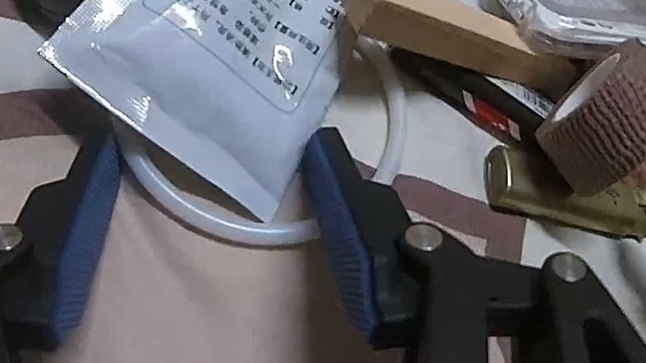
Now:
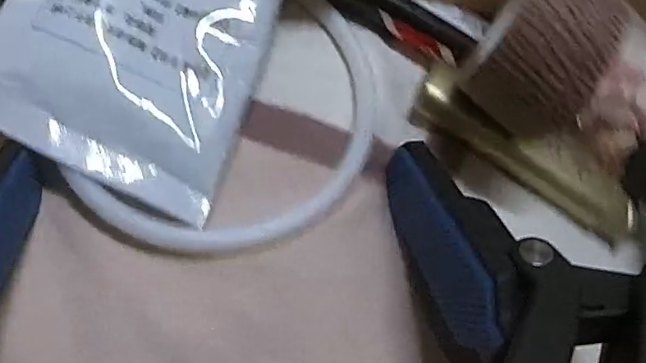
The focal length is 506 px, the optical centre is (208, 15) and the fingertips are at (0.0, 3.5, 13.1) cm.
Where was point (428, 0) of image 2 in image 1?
[502, 81]
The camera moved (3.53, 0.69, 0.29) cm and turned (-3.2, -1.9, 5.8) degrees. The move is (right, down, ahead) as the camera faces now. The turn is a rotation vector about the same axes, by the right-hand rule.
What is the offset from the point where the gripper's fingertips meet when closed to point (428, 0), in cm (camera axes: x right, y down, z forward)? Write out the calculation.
Match in image 1: (502, 81)
Lens distortion: too large to triangulate
Depth ≈ 13.0 cm
Right of the camera ≈ 6.1 cm
Down from the camera ≈ -0.4 cm
Offset = (right, down, depth) − fingertips = (6.1, -0.4, 13.0) − (0.0, 3.5, 13.1) = (6.1, -3.9, -0.1) cm
Between the fingers? no
